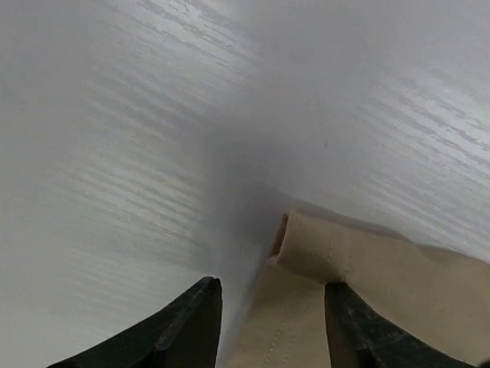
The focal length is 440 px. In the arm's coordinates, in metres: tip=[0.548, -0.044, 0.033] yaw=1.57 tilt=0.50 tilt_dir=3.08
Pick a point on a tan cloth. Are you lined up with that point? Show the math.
Tan cloth: pixel (432, 299)
Spot straight below the gripper: (273, 276)
Offset right in the image: about 0.058 m
Offset up in the image: about -0.009 m
Image right, in the arm's axes = (cos(yaw), sin(yaw)) = (cos(1.57), sin(1.57)) = (0.001, 1.000)
Image up, in the arm's axes = (-sin(yaw), cos(yaw)) = (-1.000, 0.001)
Move = offset right * image right + offset up * image up = 0.058 * (0.001, 1.000) + (-0.009) * (-1.000, 0.001) = (0.009, 0.058) m
New position = tip + move = (0.548, -0.044) + (0.009, 0.058) = (0.557, 0.014) m
Length of the move = sqrt(0.009^2 + 0.058^2) = 0.059 m
Lined up (within 0.02 m)? 0.059 >= 0.02, so no
